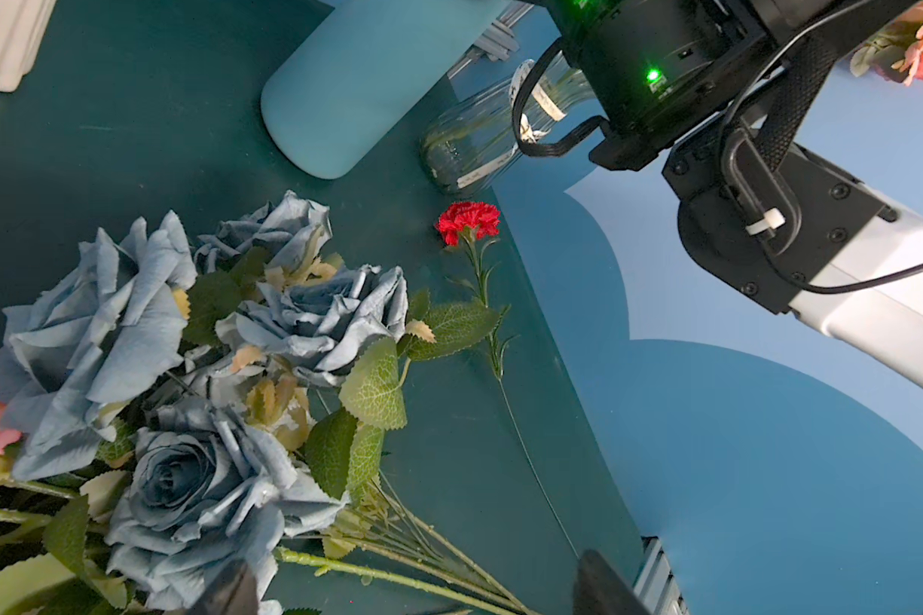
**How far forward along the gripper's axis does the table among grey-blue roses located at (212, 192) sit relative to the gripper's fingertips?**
Close to 277 millimeters.

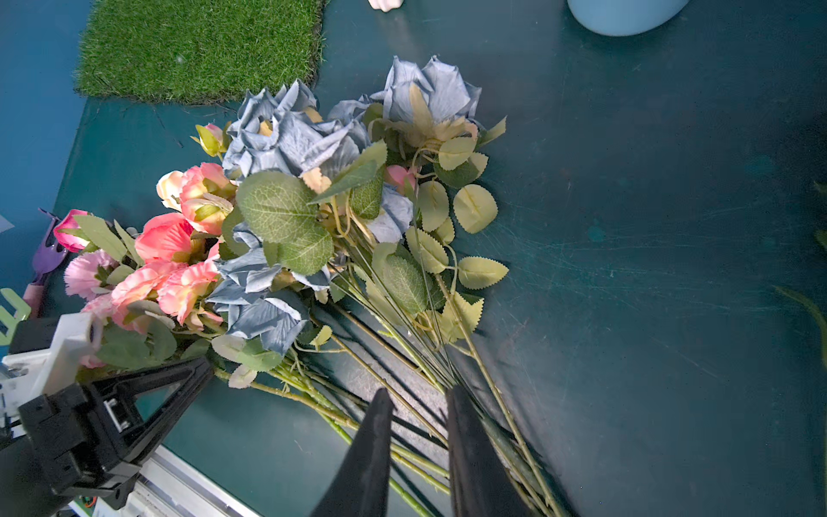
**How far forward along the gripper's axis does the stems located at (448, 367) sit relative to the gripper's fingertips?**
Close to 117 millimeters.

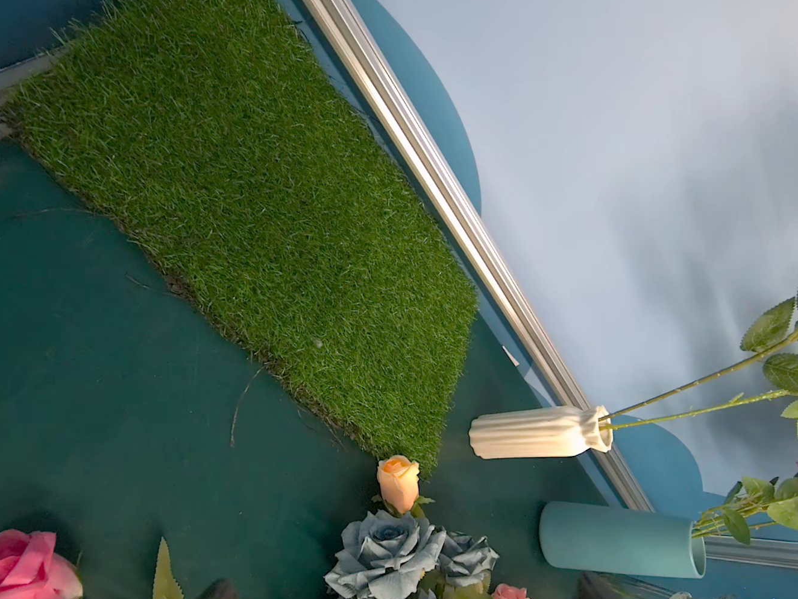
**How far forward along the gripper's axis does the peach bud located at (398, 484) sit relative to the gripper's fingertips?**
Close to 249 millimeters.

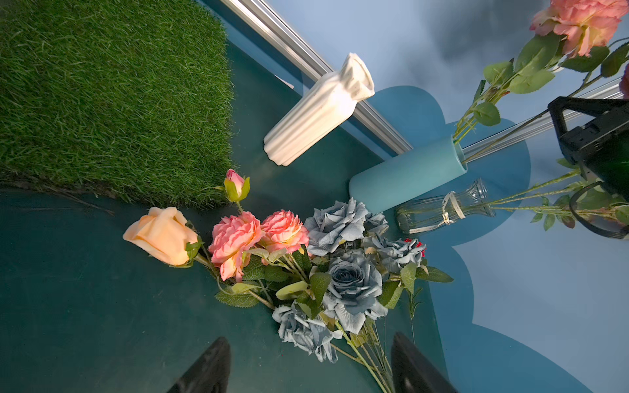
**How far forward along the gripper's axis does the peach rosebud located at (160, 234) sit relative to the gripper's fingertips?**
Close to 99 millimeters.

